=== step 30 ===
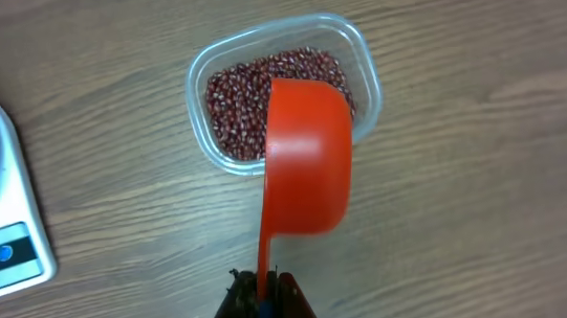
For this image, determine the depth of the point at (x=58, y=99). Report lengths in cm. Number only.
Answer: 34.4
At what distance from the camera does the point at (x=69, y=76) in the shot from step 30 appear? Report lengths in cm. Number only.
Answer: 34.7
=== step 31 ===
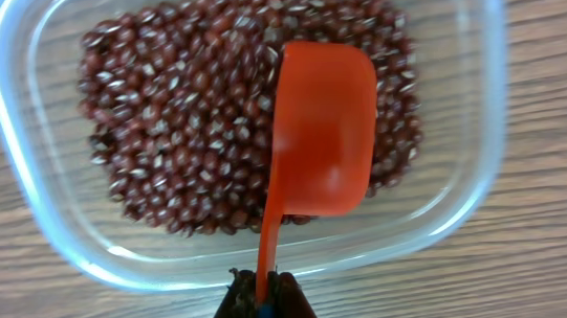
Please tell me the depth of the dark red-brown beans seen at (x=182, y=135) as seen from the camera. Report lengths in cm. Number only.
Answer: 13.3
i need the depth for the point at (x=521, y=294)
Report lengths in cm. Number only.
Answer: 21.6
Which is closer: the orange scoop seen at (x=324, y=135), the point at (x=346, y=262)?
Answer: orange scoop seen at (x=324, y=135)
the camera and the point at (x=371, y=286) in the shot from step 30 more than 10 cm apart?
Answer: Yes.
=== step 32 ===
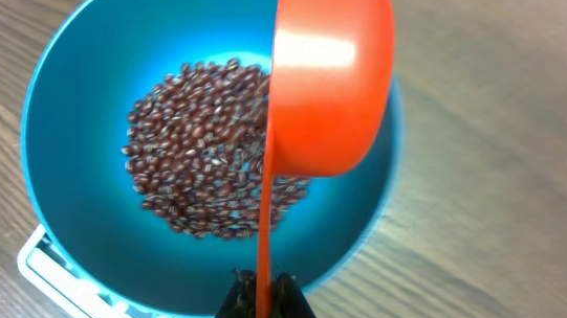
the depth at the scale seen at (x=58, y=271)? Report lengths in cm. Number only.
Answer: 21.5
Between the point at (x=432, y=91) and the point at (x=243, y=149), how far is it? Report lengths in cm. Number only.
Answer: 15.9
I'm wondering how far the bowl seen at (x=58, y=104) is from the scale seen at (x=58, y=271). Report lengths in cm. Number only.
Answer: 12.0
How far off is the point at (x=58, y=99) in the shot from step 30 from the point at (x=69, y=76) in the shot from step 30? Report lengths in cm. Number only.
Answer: 2.7
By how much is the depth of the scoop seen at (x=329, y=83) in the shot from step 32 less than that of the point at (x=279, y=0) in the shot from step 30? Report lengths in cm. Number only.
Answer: 27.5
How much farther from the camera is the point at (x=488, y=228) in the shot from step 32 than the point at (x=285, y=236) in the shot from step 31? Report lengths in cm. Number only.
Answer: 4.9
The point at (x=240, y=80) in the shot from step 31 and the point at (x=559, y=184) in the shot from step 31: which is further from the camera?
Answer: point at (x=559, y=184) in the shot from step 31
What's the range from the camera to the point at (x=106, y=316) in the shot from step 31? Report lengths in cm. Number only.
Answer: 20.5
